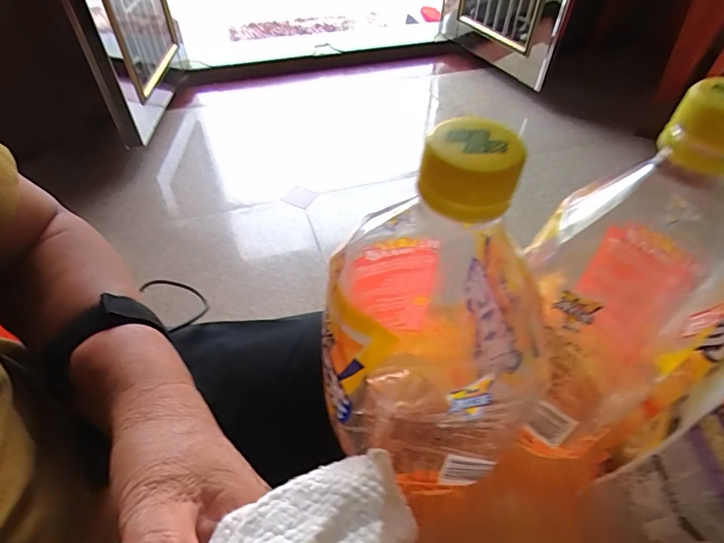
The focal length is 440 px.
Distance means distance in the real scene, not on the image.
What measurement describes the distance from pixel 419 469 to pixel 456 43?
214.3 centimetres

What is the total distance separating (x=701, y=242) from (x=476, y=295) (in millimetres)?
113

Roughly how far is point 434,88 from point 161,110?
1141 millimetres

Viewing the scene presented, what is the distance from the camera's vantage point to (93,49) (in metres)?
1.14

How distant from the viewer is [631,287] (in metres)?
0.26

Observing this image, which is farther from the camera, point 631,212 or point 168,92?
point 168,92

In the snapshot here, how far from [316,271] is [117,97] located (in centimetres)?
76.4

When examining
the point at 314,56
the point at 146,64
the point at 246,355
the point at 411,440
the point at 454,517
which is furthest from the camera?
the point at 314,56

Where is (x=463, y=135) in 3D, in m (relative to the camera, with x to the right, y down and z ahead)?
(0.030, -0.040, 0.128)

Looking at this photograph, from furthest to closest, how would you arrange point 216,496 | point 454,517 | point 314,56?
point 314,56 → point 454,517 → point 216,496

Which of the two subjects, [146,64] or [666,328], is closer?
[666,328]

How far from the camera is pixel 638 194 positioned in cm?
22.3

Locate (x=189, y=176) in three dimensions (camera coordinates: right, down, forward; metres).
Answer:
(-0.569, -0.315, 1.452)

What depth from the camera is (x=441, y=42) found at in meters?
2.02

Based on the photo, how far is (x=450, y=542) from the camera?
241mm

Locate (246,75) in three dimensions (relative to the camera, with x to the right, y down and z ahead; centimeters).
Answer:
(-52.4, -88.6, 198.9)

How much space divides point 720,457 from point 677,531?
45mm

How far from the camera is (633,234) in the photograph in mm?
242

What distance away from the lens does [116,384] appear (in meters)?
0.22

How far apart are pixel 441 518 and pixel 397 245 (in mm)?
156

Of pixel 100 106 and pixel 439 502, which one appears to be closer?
pixel 439 502

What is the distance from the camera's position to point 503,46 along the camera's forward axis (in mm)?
1748

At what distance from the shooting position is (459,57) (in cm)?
203.1
